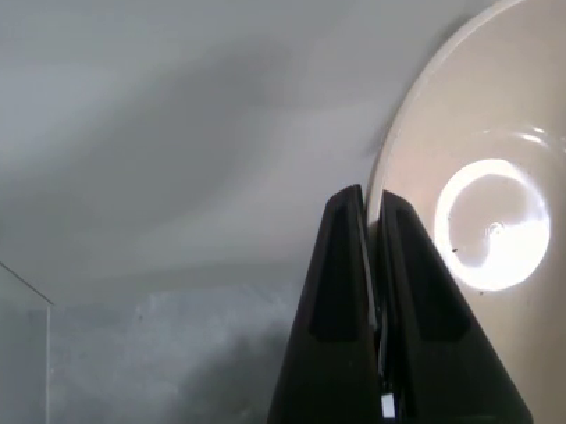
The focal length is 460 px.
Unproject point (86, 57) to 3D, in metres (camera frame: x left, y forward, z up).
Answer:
(0.102, 0.255, 0.081)

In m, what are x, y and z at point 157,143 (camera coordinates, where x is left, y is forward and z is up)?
(0.089, 0.341, 0.049)

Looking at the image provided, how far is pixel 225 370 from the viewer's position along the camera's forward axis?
75.4 centimetres

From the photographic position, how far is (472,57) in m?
0.132

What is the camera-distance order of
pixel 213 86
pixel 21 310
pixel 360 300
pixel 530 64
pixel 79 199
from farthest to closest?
pixel 21 310 → pixel 79 199 → pixel 213 86 → pixel 530 64 → pixel 360 300

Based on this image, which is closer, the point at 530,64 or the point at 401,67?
the point at 530,64

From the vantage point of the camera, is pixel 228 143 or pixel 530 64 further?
pixel 228 143

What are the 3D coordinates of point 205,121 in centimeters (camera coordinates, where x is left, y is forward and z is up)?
(5.3, 32.7, 6.3)

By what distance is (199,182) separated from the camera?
40.4 centimetres

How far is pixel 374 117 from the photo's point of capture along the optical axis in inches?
14.14

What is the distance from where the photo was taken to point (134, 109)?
0.989ft

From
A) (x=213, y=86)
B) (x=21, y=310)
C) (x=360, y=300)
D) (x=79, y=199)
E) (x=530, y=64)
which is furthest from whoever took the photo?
(x=21, y=310)

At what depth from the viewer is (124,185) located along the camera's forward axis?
0.385m

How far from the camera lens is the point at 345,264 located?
0.098m

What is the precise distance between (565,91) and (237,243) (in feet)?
1.472

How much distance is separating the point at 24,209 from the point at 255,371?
489 mm

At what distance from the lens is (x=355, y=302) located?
0.088 m

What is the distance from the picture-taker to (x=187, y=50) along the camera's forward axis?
0.865ft

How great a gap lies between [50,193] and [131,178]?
6.2 cm

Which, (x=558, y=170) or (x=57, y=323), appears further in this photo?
(x=57, y=323)

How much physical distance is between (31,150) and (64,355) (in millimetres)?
492

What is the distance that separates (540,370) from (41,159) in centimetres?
32.7

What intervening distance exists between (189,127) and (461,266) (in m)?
0.221
